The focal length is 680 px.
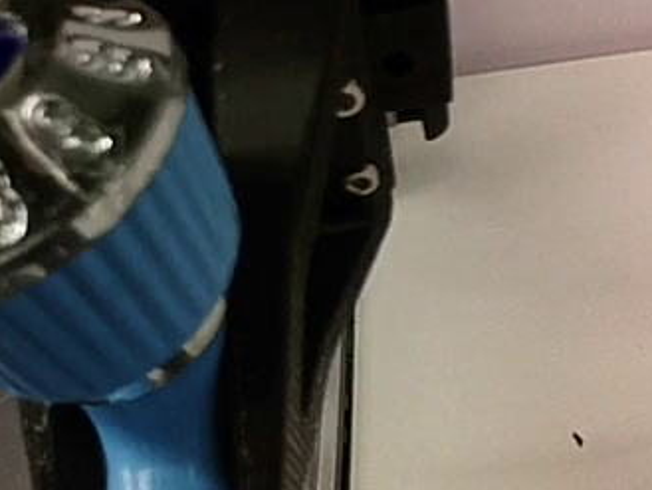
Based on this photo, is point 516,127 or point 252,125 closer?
point 252,125

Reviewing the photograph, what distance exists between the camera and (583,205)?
0.557 metres

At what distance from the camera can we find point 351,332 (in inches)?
21.09

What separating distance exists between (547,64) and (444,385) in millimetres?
431

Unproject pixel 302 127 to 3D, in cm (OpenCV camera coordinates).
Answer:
(-0.3, -1.5, 8.7)

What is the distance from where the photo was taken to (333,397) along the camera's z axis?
0.487 m

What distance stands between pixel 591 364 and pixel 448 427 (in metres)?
0.112

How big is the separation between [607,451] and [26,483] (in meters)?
0.428

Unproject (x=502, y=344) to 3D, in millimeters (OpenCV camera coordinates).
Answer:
(130, 73, 491)

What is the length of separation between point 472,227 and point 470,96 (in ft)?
0.588

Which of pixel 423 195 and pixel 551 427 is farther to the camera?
pixel 423 195

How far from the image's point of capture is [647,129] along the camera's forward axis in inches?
23.31

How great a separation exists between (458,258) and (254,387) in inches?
19.25

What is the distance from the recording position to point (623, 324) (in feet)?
1.555

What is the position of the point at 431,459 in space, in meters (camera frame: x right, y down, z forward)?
(0.073, 0.144, 0.445)

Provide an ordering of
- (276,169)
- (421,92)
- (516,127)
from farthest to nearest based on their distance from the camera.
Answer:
1. (516,127)
2. (421,92)
3. (276,169)

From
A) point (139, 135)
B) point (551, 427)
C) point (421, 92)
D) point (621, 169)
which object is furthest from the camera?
point (621, 169)

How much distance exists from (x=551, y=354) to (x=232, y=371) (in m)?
0.438

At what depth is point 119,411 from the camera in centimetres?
7.3

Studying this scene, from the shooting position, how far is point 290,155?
0.086 meters

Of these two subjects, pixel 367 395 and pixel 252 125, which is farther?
pixel 367 395

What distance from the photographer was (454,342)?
50.1 cm

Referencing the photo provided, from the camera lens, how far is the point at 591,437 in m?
0.426
